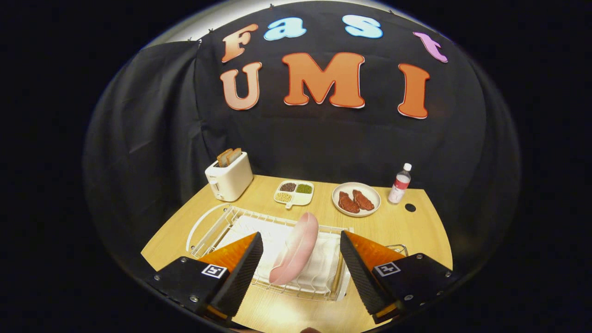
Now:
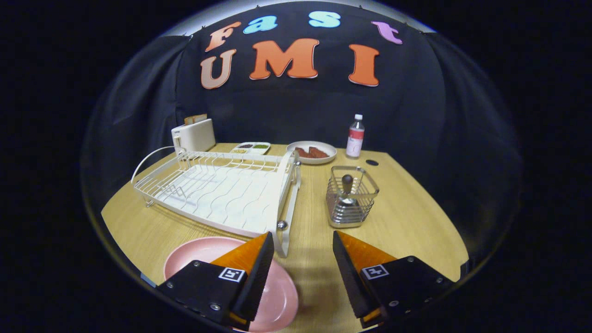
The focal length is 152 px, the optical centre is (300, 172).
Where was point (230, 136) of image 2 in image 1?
[266, 166]
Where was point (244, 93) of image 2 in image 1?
[280, 120]
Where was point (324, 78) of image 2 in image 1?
[370, 108]
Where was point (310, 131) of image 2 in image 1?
[353, 167]
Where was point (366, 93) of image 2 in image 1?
[414, 126]
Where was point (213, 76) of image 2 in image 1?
[239, 94]
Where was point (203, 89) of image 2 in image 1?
[230, 109]
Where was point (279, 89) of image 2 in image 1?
[320, 119]
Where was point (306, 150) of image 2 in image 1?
[350, 195]
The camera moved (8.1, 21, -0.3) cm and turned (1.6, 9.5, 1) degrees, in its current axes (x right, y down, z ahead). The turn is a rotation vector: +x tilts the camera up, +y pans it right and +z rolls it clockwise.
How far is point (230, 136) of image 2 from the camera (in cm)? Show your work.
Same point in image 1: (266, 166)
Lens distortion: too large to triangulate
Depth ≈ 76.4 cm
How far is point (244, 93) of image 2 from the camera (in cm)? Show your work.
Same point in image 1: (280, 120)
Lens distortion: too large to triangulate
Depth ≈ 62.6 cm
